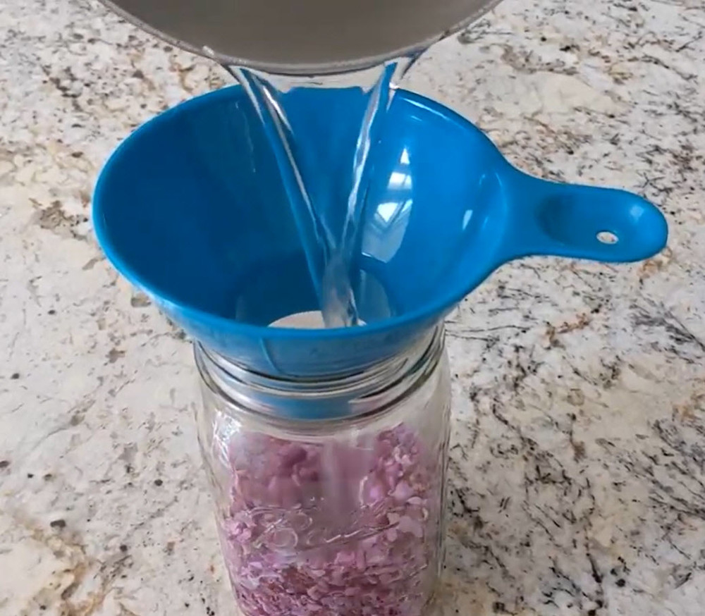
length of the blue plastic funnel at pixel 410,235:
20 centimeters
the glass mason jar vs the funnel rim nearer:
the funnel rim
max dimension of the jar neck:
8 centimeters
